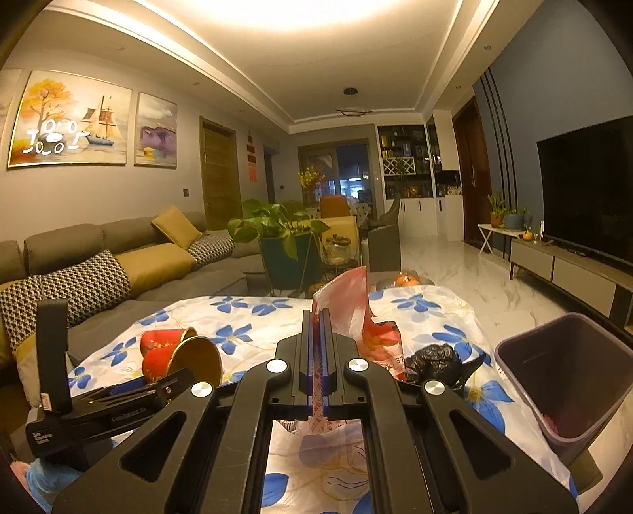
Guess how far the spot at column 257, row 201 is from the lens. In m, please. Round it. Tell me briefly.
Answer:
Depth: 0.6 meters.
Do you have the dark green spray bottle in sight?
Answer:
no
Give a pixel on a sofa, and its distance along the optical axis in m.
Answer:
column 132, row 236, 1.4 meters
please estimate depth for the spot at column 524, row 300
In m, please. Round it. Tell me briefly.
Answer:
Estimated at 1.4 meters.
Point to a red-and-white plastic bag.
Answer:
column 348, row 301
